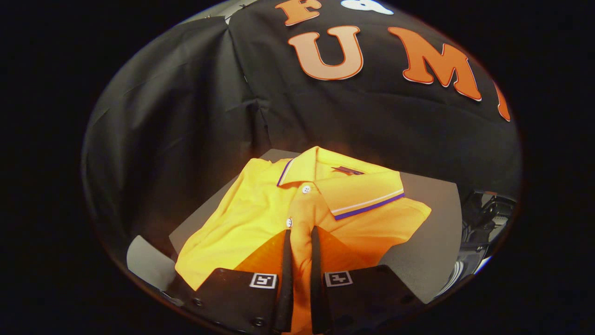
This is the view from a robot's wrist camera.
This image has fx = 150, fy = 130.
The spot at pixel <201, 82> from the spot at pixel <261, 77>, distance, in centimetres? 31.0 centimetres
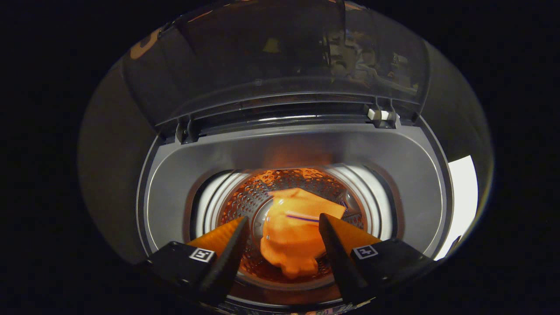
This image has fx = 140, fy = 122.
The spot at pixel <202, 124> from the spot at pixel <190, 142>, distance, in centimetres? 3.6 centimetres
